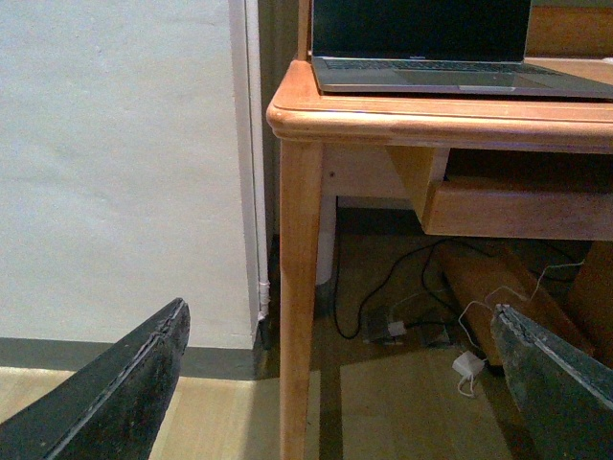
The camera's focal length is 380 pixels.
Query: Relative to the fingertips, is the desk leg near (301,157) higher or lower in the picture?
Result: higher
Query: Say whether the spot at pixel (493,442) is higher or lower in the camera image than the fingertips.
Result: lower
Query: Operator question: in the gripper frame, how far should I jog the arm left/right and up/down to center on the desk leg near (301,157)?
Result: left 1.3 cm and down 3.9 cm
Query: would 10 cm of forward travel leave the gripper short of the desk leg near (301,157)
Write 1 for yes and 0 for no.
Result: 1
